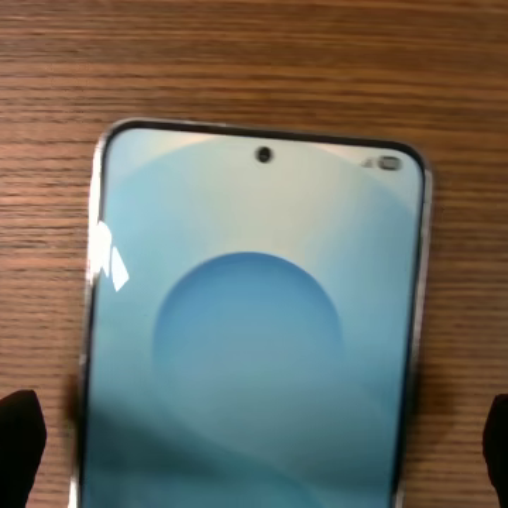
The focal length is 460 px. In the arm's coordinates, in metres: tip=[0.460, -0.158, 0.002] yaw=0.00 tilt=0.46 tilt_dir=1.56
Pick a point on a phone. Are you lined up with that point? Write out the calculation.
Phone: pixel (260, 225)
Spot straight below the gripper: (267, 402)
Gap right in the picture: about -0.002 m
Gap up in the picture: about 0.041 m
Picture right, in the arm's axes = (cos(yaw), sin(yaw)) = (cos(0.00), sin(0.00)) = (1.000, 0.000)
Picture up, in the arm's axes = (-sin(yaw), cos(yaw)) = (0.000, 1.000)
Move = gap right * picture right + gap up * picture up = -0.002 * (1.000, 0.000) + 0.041 * (0.000, 1.000) = (-0.002, 0.041) m
Target = tip + move = (0.460, -0.158) + (-0.002, 0.041) = (0.458, -0.117) m
Length of the move = sqrt((-0.002)^2 + 0.041^2) = 0.041 m
Lined up (within 0.02 m)? 0.041 >= 0.02, so no
